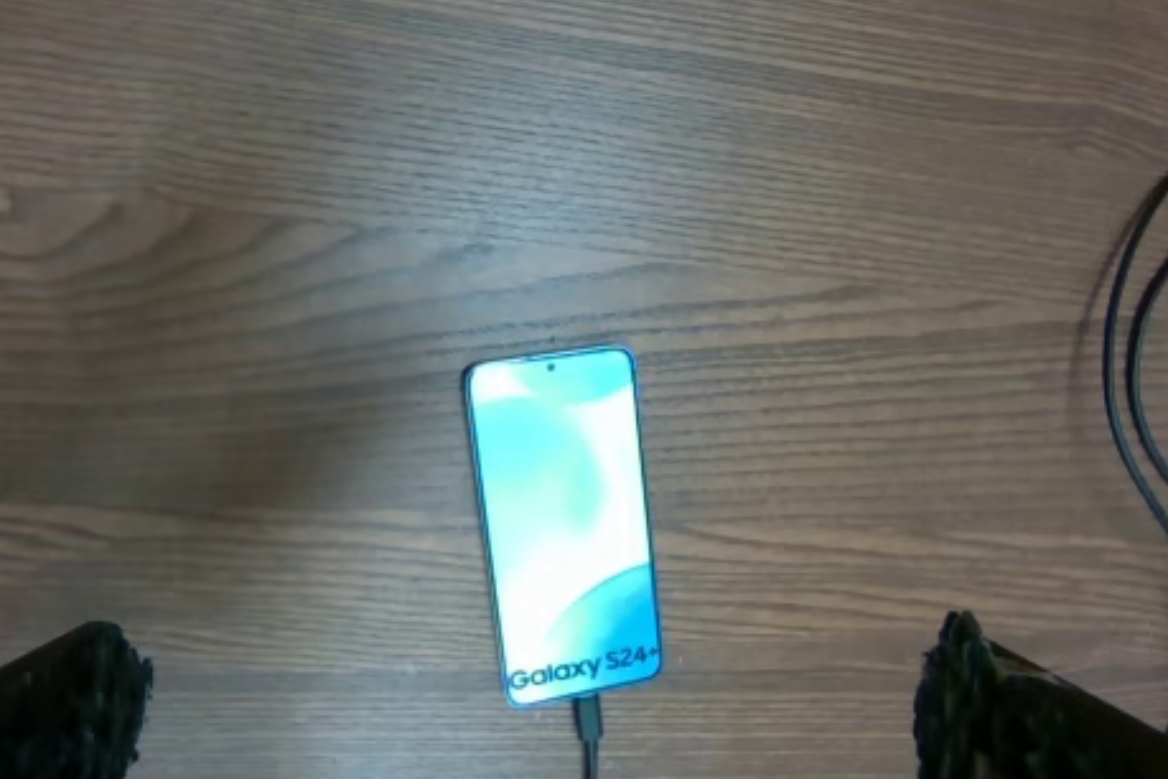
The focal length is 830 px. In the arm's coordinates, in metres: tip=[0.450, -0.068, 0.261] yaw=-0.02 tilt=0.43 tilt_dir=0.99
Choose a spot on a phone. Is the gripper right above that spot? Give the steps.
Phone: pixel (553, 416)
Going straight down, the gripper lands at: (388, 399)
Offset right in the picture: about 0.071 m
Offset up in the picture: about -0.008 m
Picture right, in the arm's axes = (cos(yaw), sin(yaw)) = (cos(-0.02), sin(-0.02)) = (1.000, -0.020)
Picture up, in the arm's axes = (-sin(yaw), cos(yaw)) = (0.020, 1.000)
Move = offset right * picture right + offset up * picture up = 0.071 * (1.000, -0.020) + (-0.008) * (0.020, 1.000) = (0.071, -0.009) m
New position = tip + move = (0.450, -0.068) + (0.071, -0.009) = (0.521, -0.077) m
Length of the move = sqrt(0.071^2 + (-0.009)^2) = 0.072 m
Lined up (within 0.02 m)? 0.072 >= 0.02, so no
